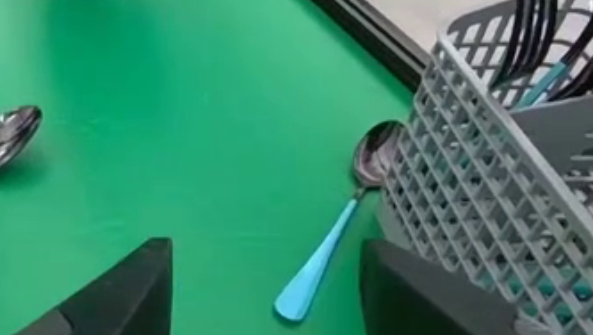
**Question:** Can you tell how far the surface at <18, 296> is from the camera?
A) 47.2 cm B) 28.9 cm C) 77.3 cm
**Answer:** B

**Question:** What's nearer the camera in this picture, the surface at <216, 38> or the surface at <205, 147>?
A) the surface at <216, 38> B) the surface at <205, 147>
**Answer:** B

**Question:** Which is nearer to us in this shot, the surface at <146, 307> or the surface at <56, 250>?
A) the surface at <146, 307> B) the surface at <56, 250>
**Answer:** A

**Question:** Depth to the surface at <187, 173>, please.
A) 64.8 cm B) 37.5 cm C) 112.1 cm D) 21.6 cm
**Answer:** B

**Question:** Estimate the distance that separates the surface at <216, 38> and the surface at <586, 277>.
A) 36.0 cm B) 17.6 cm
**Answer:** A

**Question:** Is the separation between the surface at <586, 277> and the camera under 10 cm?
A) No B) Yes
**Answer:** A

